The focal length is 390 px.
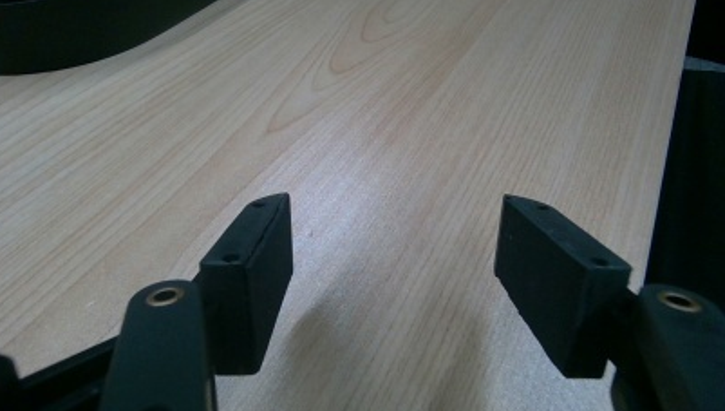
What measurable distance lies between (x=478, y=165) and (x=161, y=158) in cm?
12.1

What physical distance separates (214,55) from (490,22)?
0.471 ft

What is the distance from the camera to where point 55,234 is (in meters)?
0.129

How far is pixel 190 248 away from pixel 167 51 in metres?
0.117

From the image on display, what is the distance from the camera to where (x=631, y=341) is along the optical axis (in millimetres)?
64

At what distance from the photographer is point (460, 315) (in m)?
0.115

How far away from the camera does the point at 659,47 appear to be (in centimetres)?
19.5

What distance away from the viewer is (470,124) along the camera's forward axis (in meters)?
0.162

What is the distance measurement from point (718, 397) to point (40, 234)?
17.1 centimetres

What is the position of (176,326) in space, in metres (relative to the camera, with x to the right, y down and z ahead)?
(-0.028, 0.018, 0.058)

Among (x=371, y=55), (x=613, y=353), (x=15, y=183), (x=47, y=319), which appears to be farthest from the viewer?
(x=371, y=55)

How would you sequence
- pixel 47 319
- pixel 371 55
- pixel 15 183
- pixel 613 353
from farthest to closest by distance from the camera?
pixel 371 55, pixel 15 183, pixel 47 319, pixel 613 353

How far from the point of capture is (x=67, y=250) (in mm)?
125

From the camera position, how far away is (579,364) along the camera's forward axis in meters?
0.072

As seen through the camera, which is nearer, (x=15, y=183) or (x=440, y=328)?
(x=440, y=328)

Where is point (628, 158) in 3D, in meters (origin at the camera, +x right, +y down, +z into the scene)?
(0.103, -0.018, 0.152)

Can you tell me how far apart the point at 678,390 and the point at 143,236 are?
0.138 m

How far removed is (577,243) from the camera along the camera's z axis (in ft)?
0.244

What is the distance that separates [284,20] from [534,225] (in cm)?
17.9

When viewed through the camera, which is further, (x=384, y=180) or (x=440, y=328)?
(x=384, y=180)

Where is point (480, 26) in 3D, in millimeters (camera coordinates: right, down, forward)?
(62, -94, 205)

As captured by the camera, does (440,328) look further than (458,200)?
No

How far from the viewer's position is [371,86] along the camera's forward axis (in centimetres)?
17.5
